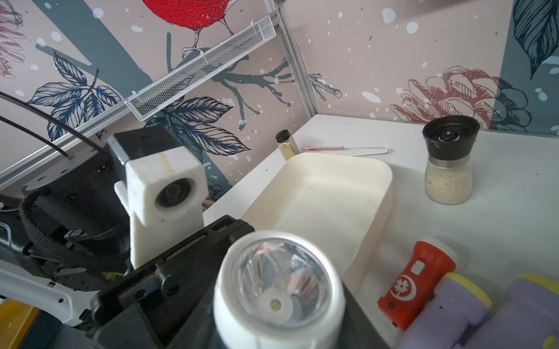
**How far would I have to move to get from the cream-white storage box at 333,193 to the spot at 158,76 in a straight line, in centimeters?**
approximately 56.8 centimeters

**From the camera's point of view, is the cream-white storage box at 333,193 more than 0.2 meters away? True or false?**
true

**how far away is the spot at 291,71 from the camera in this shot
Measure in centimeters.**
approximately 76.7 centimeters

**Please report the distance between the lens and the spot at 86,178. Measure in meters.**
approximately 0.151 meters

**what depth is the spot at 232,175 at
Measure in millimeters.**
approximately 759 millimeters

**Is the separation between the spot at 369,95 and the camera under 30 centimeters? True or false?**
false

